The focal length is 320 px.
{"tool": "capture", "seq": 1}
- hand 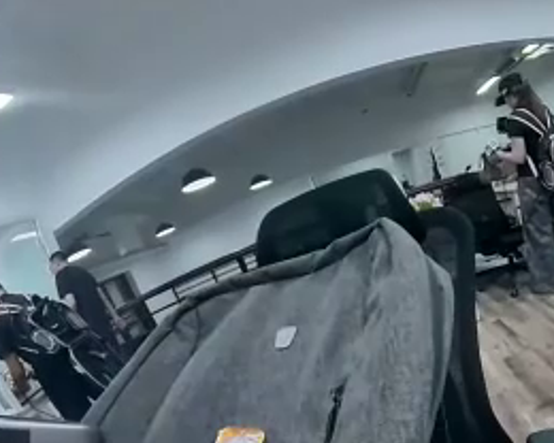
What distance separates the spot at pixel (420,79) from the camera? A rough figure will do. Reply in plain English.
That's 4.5 m.
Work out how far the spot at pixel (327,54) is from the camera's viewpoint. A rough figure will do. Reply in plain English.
Estimated at 3.2 m.
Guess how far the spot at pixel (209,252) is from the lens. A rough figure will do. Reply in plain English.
It's about 5.3 m away.
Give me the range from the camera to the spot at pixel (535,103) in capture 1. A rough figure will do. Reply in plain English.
Approximately 1.8 m.
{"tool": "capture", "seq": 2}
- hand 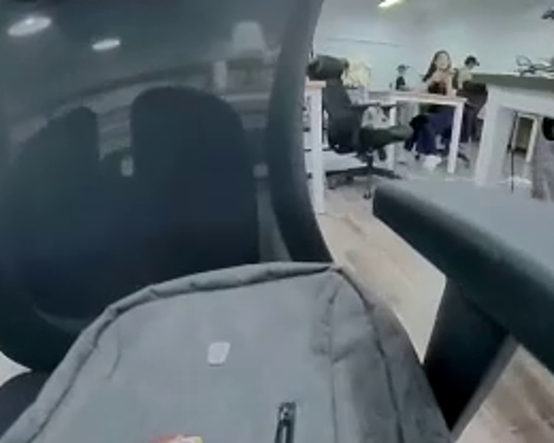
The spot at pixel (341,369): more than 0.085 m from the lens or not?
Yes
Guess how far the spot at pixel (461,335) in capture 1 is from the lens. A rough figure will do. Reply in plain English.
Maybe 0.5 m.
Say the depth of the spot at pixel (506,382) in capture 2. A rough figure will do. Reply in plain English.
0.7 m.
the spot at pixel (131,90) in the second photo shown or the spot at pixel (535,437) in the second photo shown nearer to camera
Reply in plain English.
The spot at pixel (131,90) in the second photo shown is nearer.
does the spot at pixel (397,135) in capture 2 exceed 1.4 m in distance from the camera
Yes
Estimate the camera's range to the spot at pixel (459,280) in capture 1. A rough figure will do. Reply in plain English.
0.6 m or so.
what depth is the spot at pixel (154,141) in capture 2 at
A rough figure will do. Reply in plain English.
Its depth is about 0.4 m.
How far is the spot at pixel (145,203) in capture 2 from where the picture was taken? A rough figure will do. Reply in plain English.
Looks like 0.4 m.
